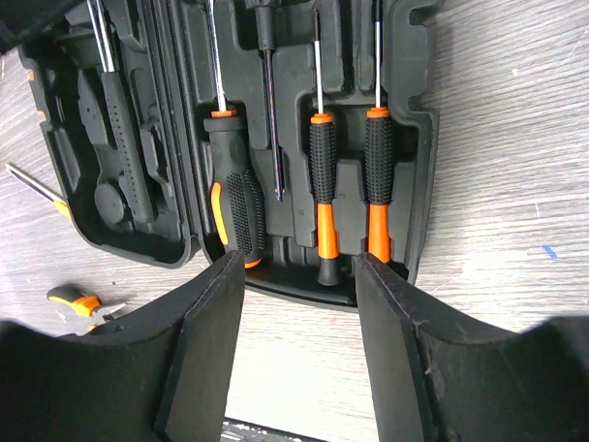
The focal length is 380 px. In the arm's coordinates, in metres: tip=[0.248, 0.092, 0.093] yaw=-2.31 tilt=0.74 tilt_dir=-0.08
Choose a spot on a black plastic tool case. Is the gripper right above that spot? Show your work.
Black plastic tool case: at (156, 15)
Spot straight below the gripper: (354, 218)
Offset right in the picture ≈ -0.119 m
Offset up in the picture ≈ 0.104 m
Picture right, in the arm's axes = (cos(yaw), sin(yaw)) = (cos(-2.31), sin(-2.31)) = (-0.674, -0.739)
Picture up, in the arm's axes = (-sin(yaw), cos(yaw)) = (0.739, -0.674)
Move = offset right × picture right + offset up × picture up = -0.119 × (-0.674, -0.739) + 0.104 × (0.739, -0.674) = (0.157, 0.018) m
Target = tip + move = (0.248, 0.092) + (0.157, 0.018) = (0.405, 0.110) m
Distance to move = √(0.157² + 0.018²) = 0.158 m
Lined up (within 0.02 m)? 0.158 ≥ 0.02, so no
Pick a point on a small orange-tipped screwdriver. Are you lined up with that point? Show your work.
Small orange-tipped screwdriver: at (380, 141)
Spot straight below the gripper: (354, 218)
Offset right in the picture ≈ 0.012 m
Offset up in the picture ≈ 0.040 m
Picture right, in the arm's axes = (cos(yaw), sin(yaw)) = (cos(-2.31), sin(-2.31)) = (-0.674, -0.739)
Picture up, in the arm's axes = (-sin(yaw), cos(yaw)) = (0.739, -0.674)
Move = offset right × picture right + offset up × picture up = 0.012 × (-0.674, -0.739) + 0.040 × (0.739, -0.674) = (0.021, -0.036) m
Target = tip + move = (0.248, 0.092) + (0.021, -0.036) = (0.269, 0.056) m
Distance to move = √(0.021² + (-0.036)²) = 0.042 m
Lined up (within 0.02 m)? 0.042 ≥ 0.02, so no
